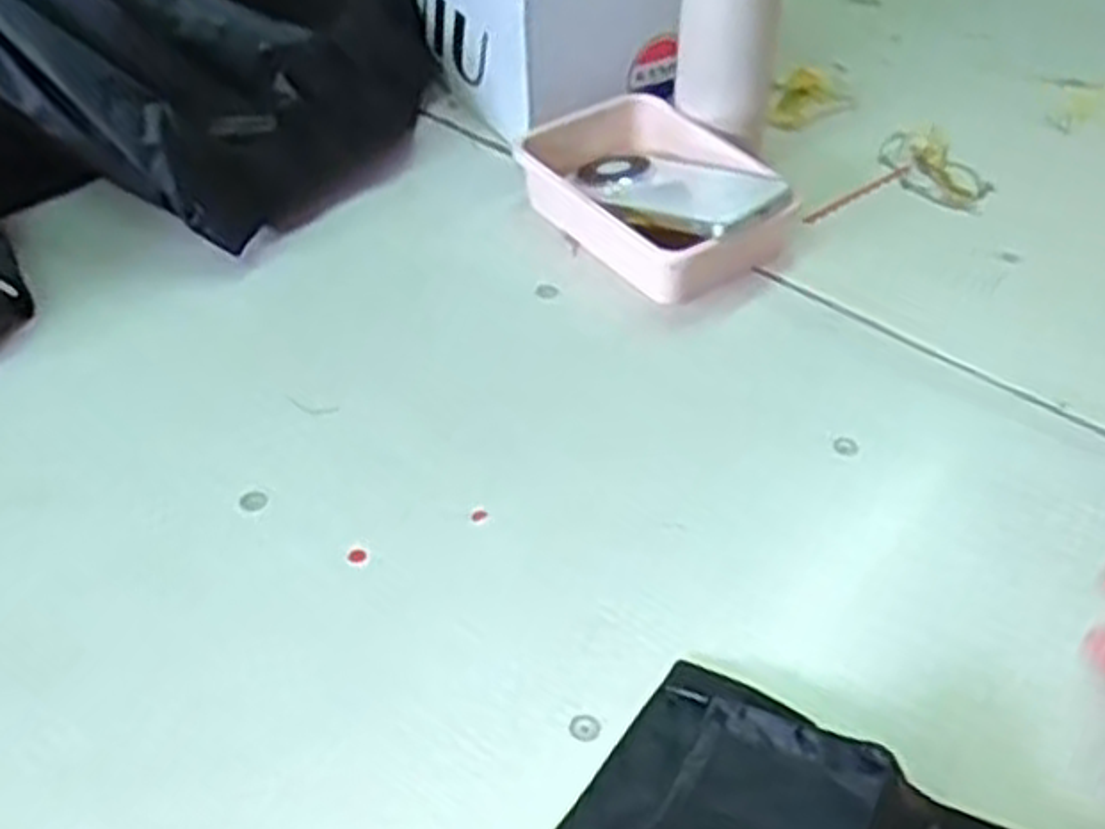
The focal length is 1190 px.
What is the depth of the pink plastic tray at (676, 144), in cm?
80.2
